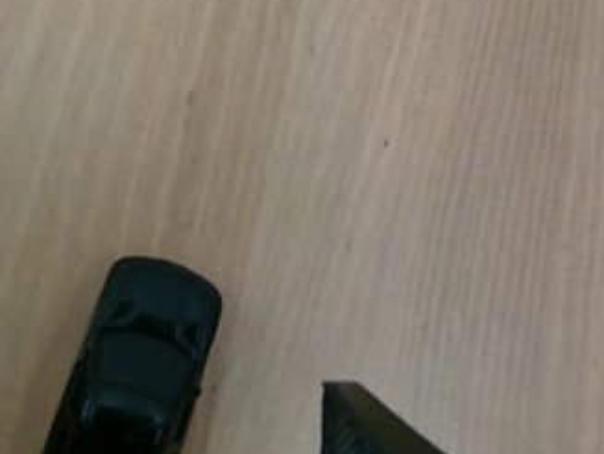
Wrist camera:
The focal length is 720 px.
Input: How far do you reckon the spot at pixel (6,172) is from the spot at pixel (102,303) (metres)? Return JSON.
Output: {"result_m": 0.042}
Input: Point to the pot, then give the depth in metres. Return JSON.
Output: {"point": null, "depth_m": null}
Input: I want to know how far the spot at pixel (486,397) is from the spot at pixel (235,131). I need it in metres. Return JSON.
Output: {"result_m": 0.094}
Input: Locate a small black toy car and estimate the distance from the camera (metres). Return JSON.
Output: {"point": [126, 419], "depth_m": 0.142}
